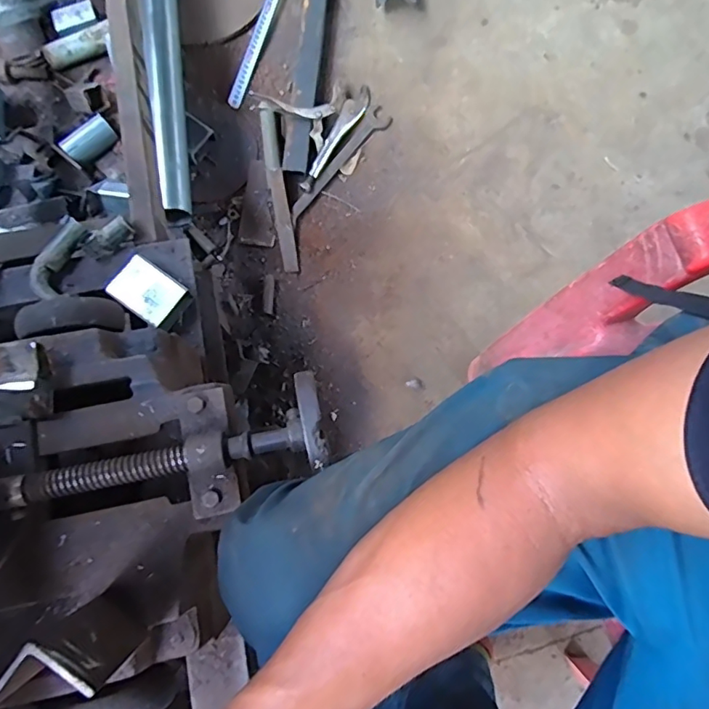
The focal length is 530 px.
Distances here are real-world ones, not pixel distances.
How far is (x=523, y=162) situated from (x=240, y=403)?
24.55 inches

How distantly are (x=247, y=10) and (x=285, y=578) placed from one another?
103.2 cm

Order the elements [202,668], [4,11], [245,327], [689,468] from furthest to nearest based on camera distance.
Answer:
[4,11] > [245,327] > [202,668] > [689,468]

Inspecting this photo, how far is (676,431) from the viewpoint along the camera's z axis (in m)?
0.210

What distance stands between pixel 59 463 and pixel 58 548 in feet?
0.227

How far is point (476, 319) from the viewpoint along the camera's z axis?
34.20 inches

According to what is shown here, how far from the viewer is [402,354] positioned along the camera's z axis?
0.853 m

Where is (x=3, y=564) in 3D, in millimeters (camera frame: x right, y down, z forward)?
(-280, 168, 424)

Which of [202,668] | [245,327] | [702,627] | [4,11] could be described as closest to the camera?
[702,627]

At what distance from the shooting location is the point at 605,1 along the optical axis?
0.984 m

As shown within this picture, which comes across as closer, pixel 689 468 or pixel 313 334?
pixel 689 468

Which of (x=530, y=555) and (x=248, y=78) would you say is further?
(x=248, y=78)

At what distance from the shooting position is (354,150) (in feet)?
3.003

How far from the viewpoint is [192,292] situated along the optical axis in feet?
2.128

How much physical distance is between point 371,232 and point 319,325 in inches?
7.16

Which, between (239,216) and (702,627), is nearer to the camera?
(702,627)

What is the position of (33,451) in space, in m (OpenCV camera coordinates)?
(-0.268, 0.081, 0.443)

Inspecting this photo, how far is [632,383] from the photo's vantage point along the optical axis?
0.238 m

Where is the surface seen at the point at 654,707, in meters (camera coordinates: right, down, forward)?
(0.196, 0.230, 0.346)

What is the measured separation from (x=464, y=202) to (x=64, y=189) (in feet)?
2.194

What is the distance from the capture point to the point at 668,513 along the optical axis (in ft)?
0.741

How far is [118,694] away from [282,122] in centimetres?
82.9

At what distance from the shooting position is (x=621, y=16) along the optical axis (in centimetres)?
97.5
